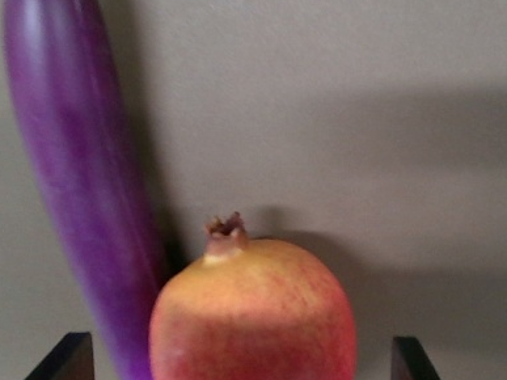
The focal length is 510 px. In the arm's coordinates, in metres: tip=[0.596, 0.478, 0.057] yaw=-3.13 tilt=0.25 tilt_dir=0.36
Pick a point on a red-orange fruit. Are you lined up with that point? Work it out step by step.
Red-orange fruit: at (250, 351)
Going straight down, the gripper lands at: (246, 347)
Gap right in the image ≈ 0.003 m
Gap up in the image ≈ 0.001 m
Image right, in the arm's axes = (cos(yaw), sin(yaw)) = (cos(-3.13), sin(-3.13)) = (-1.000, -0.012)
Image up, in the arm's axes = (-sin(yaw), cos(yaw)) = (0.012, -1.000)
Move = gap right × image right + gap up × image up = 0.003 × (-1.000, -0.012) + 0.001 × (0.012, -1.000) = (-0.003, -0.001) m
Target = tip + move = (0.596, 0.478) + (-0.003, -0.001) = (0.593, 0.477) m
Distance to move = √((-0.003)² + (-0.001)²) = 0.003 m
Lined up (within 0.02 m)? 0.003 < 0.02, so yes
